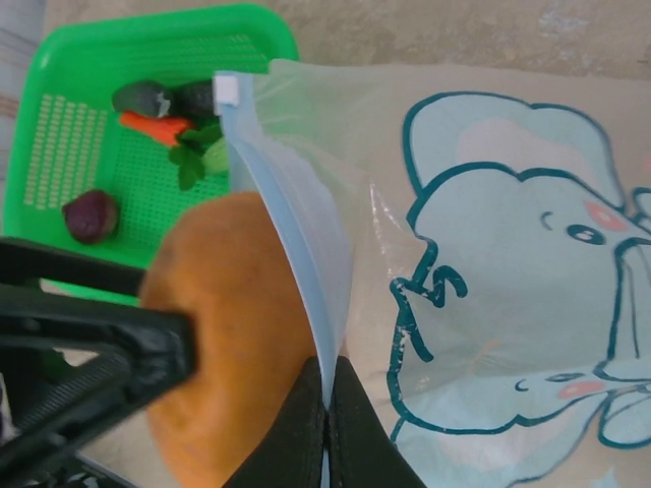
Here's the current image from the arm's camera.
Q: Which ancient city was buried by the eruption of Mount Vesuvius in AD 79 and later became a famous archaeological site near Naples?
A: The city was Pompeii.
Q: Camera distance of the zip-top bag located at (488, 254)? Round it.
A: 0.27 metres
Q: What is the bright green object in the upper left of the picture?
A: A plastic basket
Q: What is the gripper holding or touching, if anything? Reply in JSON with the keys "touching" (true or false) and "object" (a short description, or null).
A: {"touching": true, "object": "edge of a clear plastic bag with a pale blue zipper"}
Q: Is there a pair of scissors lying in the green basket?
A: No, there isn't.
